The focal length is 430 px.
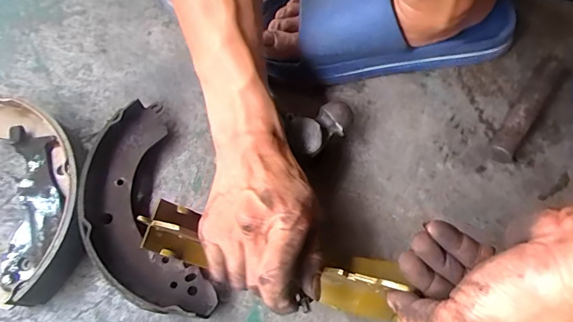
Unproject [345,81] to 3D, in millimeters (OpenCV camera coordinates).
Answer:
(63, -84, 458)

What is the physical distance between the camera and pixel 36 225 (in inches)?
15.05

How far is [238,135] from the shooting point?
13.42 inches

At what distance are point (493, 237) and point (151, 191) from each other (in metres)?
0.32

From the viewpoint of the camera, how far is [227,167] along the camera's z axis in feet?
1.12

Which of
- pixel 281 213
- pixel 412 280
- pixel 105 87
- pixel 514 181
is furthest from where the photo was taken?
pixel 105 87

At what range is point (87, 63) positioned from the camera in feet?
1.58

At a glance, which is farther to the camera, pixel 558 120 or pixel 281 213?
pixel 558 120

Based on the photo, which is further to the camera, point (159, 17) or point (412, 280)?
point (159, 17)

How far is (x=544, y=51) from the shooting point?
0.47 meters

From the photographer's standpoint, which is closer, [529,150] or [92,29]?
[529,150]

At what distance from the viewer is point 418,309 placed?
248 mm

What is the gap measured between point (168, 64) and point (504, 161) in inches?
14.26

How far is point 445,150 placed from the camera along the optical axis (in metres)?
0.43

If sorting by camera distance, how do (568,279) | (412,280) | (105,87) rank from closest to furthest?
(568,279) → (412,280) → (105,87)

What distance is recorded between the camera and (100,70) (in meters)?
0.48

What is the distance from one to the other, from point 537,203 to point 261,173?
26.6 cm

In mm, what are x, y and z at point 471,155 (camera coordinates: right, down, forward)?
(182, -5, 426)

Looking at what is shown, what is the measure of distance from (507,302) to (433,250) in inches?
2.16

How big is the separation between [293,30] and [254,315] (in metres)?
0.28

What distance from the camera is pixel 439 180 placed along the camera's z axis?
41.5cm

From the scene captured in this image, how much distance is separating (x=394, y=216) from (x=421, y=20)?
0.601 ft

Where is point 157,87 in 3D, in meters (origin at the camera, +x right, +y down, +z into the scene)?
(-0.139, -0.080, 0.470)
